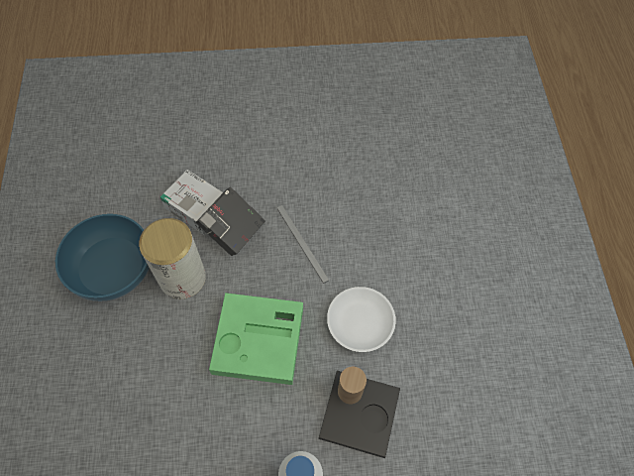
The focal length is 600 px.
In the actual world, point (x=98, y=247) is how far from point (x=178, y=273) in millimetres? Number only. 176
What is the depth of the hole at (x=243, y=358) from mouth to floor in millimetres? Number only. 5
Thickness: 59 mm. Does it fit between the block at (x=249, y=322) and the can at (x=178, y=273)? no
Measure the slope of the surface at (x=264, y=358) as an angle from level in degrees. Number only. 0
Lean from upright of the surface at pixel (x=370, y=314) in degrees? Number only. 90
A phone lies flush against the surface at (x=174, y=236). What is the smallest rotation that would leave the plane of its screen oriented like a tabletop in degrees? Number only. 0
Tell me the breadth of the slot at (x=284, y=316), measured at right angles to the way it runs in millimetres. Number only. 11
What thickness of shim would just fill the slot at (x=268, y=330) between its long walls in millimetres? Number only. 12
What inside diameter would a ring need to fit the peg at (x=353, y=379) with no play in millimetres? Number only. 32
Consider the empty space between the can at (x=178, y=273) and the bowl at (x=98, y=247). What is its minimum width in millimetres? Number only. 8
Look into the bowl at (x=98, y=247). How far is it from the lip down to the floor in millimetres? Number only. 37
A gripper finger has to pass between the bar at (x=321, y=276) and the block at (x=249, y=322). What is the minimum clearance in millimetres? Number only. 47
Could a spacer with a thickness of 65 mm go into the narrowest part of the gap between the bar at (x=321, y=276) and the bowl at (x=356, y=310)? no
